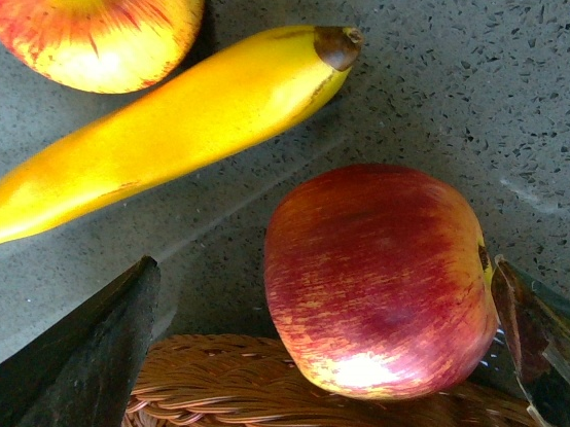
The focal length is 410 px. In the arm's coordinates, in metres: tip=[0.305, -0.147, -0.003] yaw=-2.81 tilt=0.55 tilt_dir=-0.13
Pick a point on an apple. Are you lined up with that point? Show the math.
Apple: at (378, 279)
Where the gripper would land: (329, 262)
Offset right in the picture ≈ 0.012 m
Offset up in the picture ≈ -0.001 m
Picture right, in the arm's axes = (cos(yaw), sin(yaw)) = (cos(-2.81), sin(-2.81)) = (-0.946, -0.326)
Picture up, in the arm's axes = (-sin(yaw), cos(yaw)) = (0.326, -0.946)
Move = offset right × picture right + offset up × picture up = 0.012 × (-0.946, -0.326) + (-0.001) × (0.326, -0.946) = (-0.012, -0.003) m
Target = tip + move = (0.305, -0.147) + (-0.012, -0.003) = (0.293, -0.150) m
Length of the move = √((-0.012)² + (-0.003)²) = 0.012 m
Lined up (within 0.02 m)? 0.012 < 0.02, so yes
